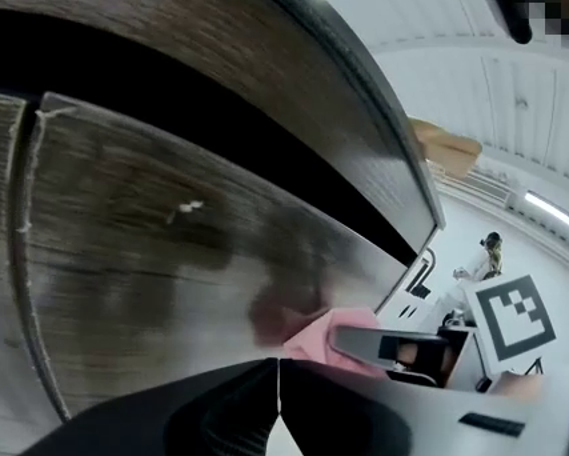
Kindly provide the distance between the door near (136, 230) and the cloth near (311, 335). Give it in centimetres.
Around 17.5 centimetres.

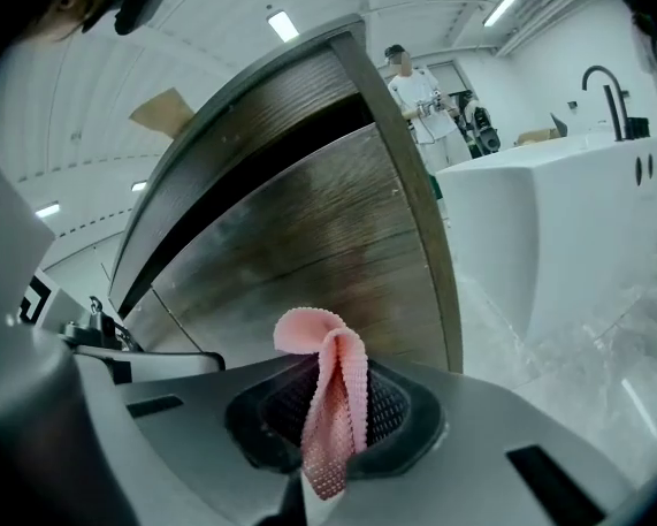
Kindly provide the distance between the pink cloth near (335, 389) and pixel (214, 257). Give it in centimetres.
Around 16.2 centimetres.

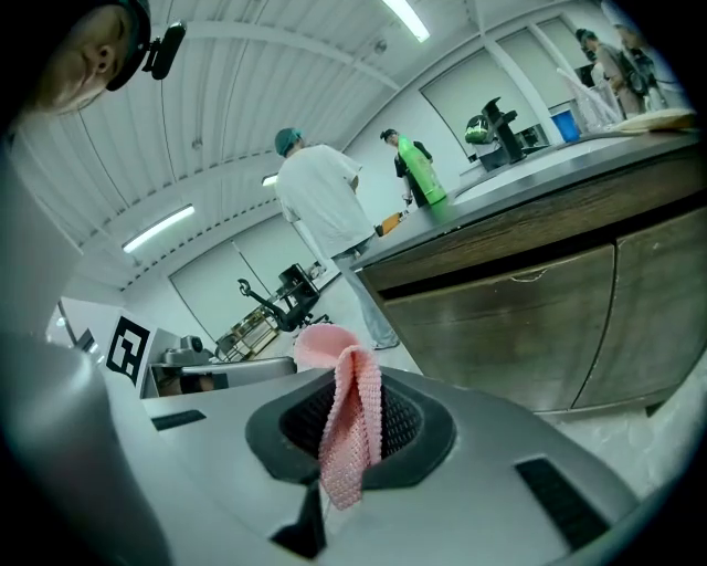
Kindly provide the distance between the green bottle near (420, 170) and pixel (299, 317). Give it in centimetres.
Around 195.9 centimetres.

